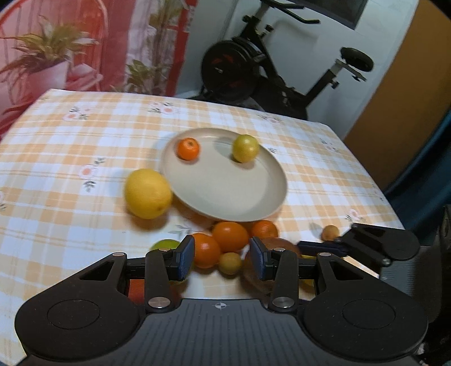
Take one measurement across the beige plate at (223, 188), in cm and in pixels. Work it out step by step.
Real size ≈ 18.9 cm
Edge pixels: (166, 145), (280, 206)
Size in the image = sqrt((280 - 166)^2 + (206 - 145)^2) = 129 px
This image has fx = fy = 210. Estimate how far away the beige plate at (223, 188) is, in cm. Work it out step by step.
Depth = focal length * real size / size in the image = 210 * 18.9 / 129 = 30.8 cm
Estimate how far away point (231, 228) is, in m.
0.234
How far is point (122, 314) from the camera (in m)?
0.051
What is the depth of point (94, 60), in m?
0.494
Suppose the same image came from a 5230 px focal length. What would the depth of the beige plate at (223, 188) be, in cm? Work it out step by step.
Depth = focal length * real size / size in the image = 5230 * 18.9 / 129 = 766.3 cm
